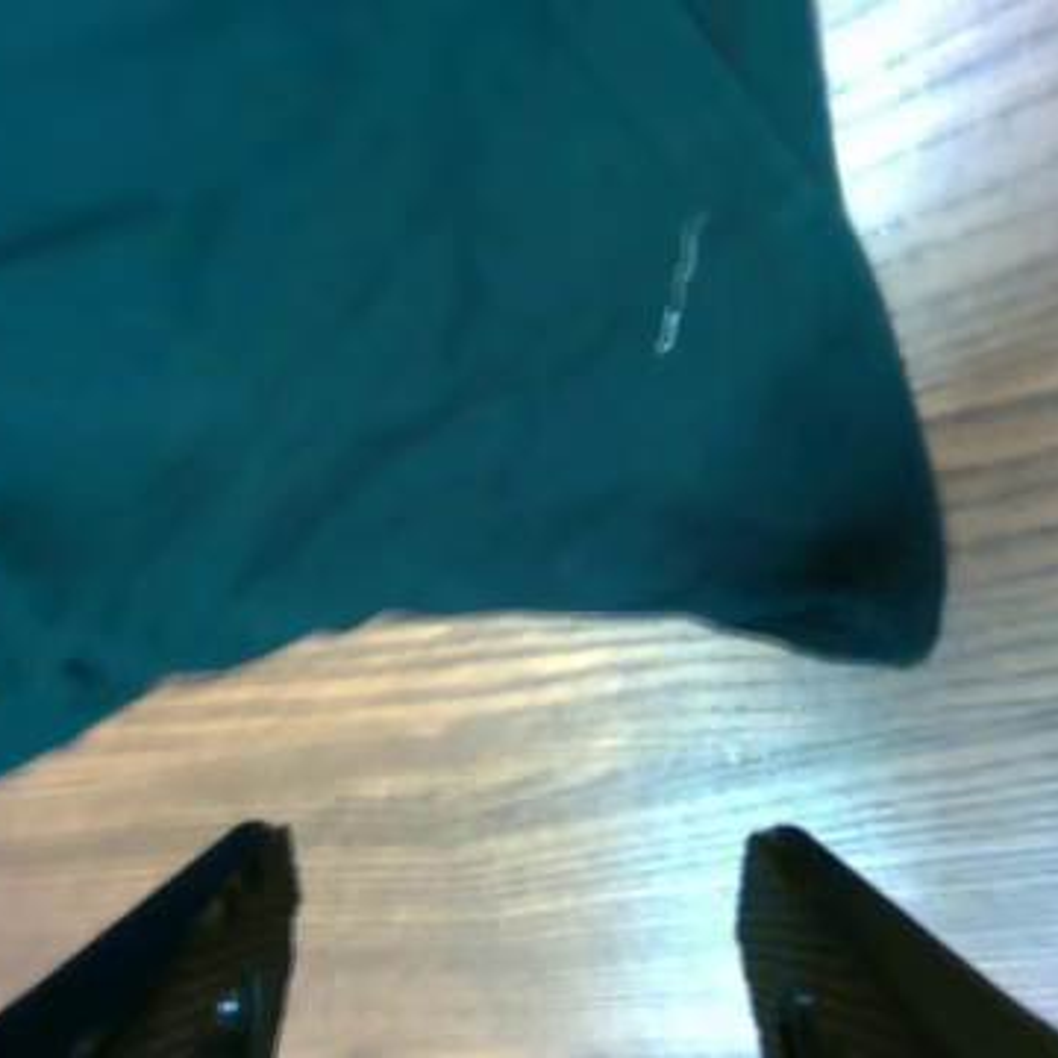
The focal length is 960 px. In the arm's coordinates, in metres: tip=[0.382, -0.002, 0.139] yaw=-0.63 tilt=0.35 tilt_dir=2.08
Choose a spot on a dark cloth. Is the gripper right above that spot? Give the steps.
Dark cloth: at (174, 327)
Spot straight below the gripper: (710, 514)
Gap right in the picture ≈ -0.146 m
Gap up in the picture ≈ 0.039 m
Picture right, in the arm's axes = (cos(yaw), sin(yaw)) = (cos(-0.63), sin(-0.63)) = (0.808, -0.589)
Picture up, in the arm's axes = (-sin(yaw), cos(yaw)) = (0.589, 0.808)
Move = gap right · picture right + gap up · picture up = -0.146 · (0.808, -0.589) + 0.039 · (0.589, 0.808) = (-0.095, 0.118) m
Goal = tip + move = (0.382, -0.002) + (-0.095, 0.118) = (0.287, 0.116) m
Length of the move = √((-0.095)² + 0.118²) = 0.151 m
Lined up (within 0.02 m)? 0.151 ≥ 0.02, so no
